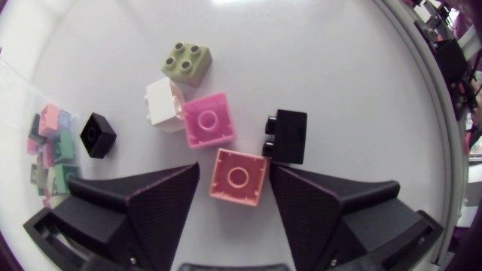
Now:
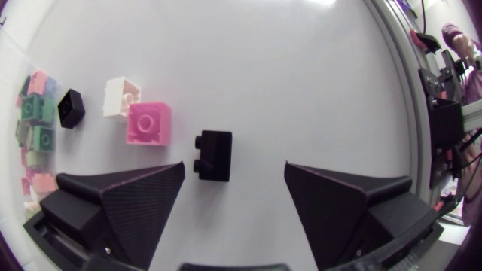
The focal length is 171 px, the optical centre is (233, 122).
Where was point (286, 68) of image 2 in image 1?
[317, 44]
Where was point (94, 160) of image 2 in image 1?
hidden
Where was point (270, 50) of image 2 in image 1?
[298, 32]
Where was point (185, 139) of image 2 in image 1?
[251, 129]
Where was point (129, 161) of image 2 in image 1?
hidden
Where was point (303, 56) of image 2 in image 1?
[326, 32]
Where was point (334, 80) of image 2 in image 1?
[355, 47]
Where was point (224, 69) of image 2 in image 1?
[265, 55]
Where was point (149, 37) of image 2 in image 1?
[174, 42]
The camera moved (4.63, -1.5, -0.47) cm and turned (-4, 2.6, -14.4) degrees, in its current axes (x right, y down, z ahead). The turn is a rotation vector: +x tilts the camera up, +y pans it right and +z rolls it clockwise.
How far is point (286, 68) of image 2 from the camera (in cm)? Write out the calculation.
Same point in image 1: (317, 44)
Lens distortion: too large to triangulate
Estimated depth ≈ 14.7 cm
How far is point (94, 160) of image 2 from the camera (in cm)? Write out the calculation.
Same point in image 1: hidden, so can't triangulate
Estimated depth ≈ 13.0 cm
